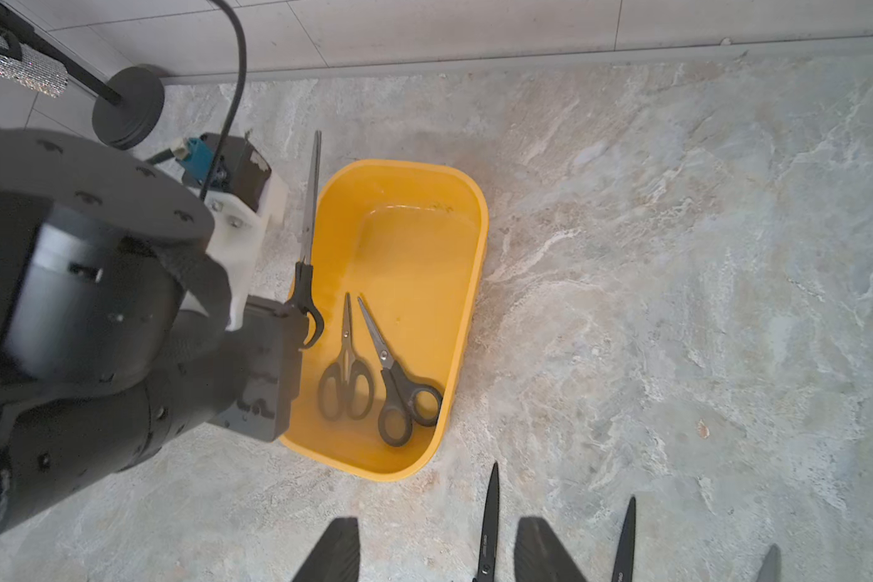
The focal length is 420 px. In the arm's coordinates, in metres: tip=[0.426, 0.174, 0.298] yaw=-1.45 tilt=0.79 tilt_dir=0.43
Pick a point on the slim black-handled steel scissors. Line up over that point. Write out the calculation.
Slim black-handled steel scissors: at (338, 396)
Spot straight below the gripper: (537, 456)
Gap right in the image: about -0.191 m
Gap up in the image: about 0.047 m
Image right, in the arm's axes = (cos(yaw), sin(yaw)) = (cos(-1.45), sin(-1.45)) = (0.121, -0.993)
Image up, in the arm's axes = (-sin(yaw), cos(yaw)) = (0.993, 0.121)
Move = gap right * image right + gap up * image up = -0.191 * (0.121, -0.993) + 0.047 * (0.993, 0.121) = (0.024, 0.195) m
New position = tip + move = (0.426, 0.174) + (0.024, 0.195) = (0.450, 0.369) m
Distance to move = sqrt(0.024^2 + 0.195^2) = 0.196 m
Lined up before moving (within 0.02 m)? 0.196 >= 0.02, so no
